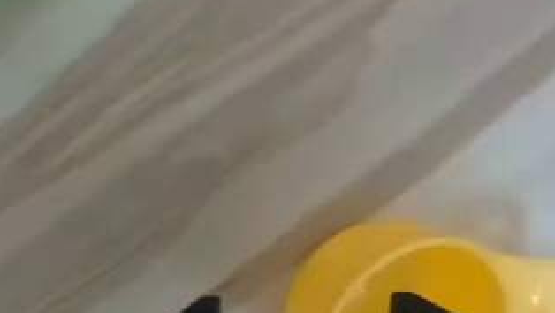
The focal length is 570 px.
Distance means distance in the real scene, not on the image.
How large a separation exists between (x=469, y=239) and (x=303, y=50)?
11.0 cm

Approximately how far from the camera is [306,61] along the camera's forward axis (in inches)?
6.97

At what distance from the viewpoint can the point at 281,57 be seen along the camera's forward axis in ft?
0.569

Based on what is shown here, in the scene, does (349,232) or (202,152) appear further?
(349,232)

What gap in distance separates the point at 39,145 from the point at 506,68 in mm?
160

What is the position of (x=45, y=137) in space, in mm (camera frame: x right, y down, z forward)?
(-61, -5, 149)

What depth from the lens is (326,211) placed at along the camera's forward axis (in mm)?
196

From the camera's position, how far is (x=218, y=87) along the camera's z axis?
0.548 ft

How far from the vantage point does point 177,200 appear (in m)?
0.171

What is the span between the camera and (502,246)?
241 mm

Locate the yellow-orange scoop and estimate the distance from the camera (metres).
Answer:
[451, 280], 0.187 metres

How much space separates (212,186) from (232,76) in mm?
33

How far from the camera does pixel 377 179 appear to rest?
202mm

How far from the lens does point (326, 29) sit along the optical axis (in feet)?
0.581

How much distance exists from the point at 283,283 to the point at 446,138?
0.078 m

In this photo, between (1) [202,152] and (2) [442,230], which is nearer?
(1) [202,152]

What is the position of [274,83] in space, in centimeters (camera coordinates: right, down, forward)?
(-0.1, -2.1, 17.5)

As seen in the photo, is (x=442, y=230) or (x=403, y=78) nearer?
(x=403, y=78)
